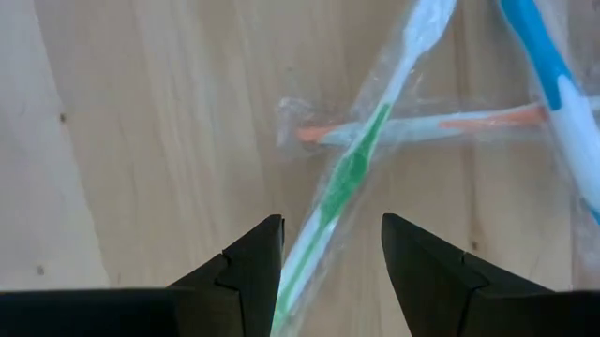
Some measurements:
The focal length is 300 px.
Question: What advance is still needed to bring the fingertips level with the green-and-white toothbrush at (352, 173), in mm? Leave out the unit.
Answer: 37

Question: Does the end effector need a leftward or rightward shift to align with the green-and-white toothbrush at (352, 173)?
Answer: right

